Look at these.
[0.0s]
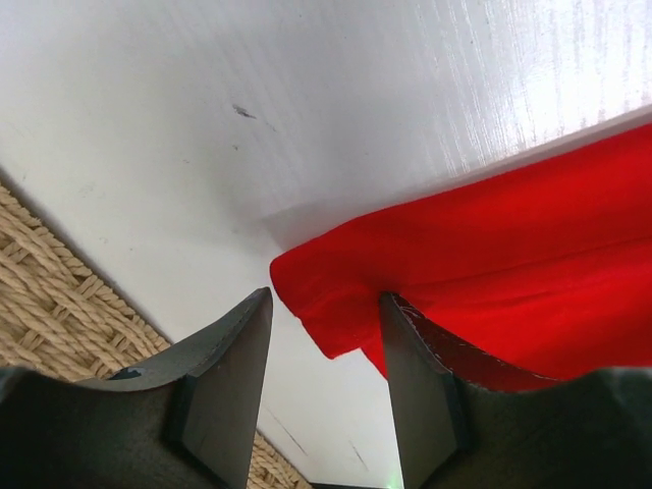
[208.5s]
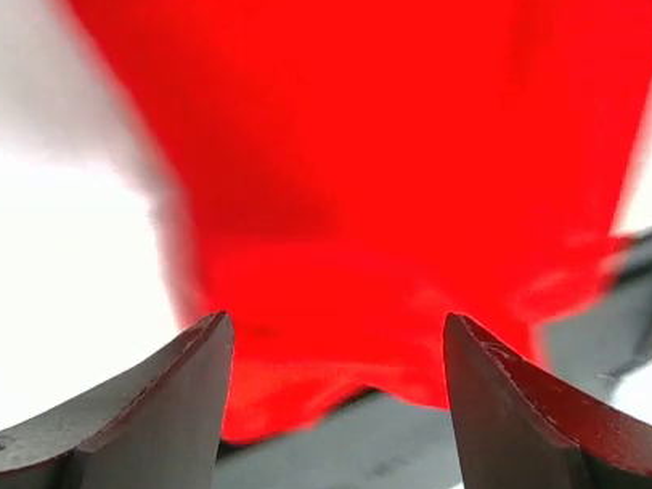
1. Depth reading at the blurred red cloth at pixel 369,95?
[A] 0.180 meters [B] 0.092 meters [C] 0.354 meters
A
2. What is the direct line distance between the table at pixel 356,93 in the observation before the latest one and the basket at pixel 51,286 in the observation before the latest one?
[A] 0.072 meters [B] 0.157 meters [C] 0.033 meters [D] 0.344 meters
B
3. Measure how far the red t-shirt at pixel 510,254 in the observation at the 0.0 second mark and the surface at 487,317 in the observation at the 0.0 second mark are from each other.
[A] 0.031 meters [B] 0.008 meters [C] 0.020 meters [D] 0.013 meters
A
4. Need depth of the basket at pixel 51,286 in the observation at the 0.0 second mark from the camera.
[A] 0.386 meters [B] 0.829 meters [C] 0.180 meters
C
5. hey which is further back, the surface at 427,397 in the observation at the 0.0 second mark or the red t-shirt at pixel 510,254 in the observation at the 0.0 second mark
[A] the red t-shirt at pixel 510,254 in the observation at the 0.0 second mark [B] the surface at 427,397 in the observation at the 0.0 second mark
A
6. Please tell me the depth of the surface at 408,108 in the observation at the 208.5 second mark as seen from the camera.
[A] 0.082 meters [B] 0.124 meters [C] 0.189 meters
C
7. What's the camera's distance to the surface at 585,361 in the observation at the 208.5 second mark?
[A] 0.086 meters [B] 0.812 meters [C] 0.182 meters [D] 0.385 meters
D
